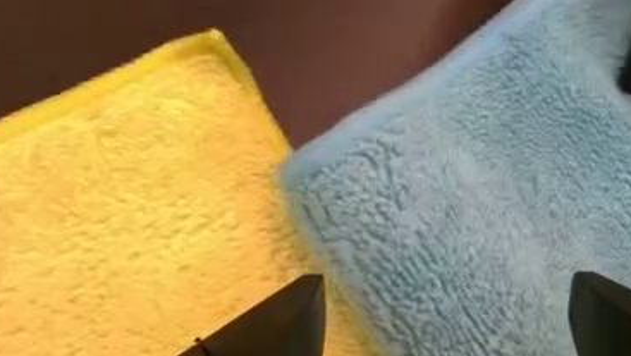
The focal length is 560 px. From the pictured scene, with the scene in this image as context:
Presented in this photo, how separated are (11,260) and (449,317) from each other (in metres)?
0.099

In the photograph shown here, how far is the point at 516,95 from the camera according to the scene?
15.6 cm

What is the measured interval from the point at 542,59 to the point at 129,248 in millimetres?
124

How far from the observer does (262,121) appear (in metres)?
0.148

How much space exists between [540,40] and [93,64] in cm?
12.2

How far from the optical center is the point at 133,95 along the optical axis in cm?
14.2

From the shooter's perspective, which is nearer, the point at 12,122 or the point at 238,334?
the point at 238,334

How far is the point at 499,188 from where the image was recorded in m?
0.147

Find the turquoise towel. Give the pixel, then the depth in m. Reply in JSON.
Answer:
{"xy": [530, 233], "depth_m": 0.145}

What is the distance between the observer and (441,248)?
0.136 metres

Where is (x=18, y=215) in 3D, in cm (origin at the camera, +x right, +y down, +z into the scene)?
(-6.3, 0.8, 12.9)

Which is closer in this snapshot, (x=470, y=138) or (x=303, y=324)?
(x=303, y=324)

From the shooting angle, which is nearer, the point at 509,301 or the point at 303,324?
the point at 303,324

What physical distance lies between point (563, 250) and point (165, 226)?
104 millimetres

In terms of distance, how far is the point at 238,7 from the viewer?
15.6 cm

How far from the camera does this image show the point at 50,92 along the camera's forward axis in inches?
5.45

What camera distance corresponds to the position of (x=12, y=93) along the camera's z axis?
0.137 metres

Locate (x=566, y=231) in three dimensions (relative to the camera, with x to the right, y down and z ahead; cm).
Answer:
(7.1, 1.5, 14.9)
